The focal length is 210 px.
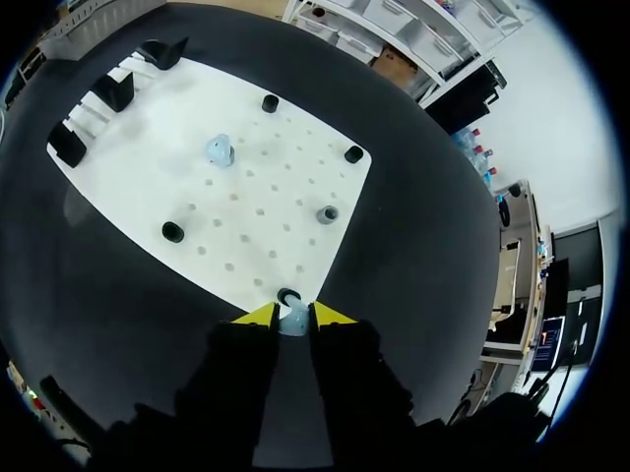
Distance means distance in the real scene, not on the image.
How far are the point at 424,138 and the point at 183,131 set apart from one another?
28.4 centimetres

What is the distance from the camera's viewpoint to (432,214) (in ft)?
0.67

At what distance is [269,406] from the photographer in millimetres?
113

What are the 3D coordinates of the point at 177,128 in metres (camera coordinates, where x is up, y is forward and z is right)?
(0.075, 0.121, -0.093)

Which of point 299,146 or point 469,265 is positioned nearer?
point 299,146

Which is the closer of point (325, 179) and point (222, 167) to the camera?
point (222, 167)

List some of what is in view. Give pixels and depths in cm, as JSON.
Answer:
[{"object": "light-blue earbud", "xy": [293, 320], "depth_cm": 9.3}, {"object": "black holder", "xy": [284, 293], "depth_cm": 12.1}]

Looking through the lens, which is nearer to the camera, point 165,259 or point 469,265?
point 165,259

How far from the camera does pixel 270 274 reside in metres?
0.13

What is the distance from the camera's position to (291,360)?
4.98 inches

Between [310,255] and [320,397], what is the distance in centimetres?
11.9

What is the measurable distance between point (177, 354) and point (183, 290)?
0.05 m

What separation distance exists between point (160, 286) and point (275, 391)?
0.357 feet

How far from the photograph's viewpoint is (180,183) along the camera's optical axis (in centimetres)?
11.7

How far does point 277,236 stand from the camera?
13.4 centimetres

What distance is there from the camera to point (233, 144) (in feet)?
0.44

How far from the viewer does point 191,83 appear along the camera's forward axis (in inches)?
5.09

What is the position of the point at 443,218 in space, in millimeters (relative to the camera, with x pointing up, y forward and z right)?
(13, 211, 171)
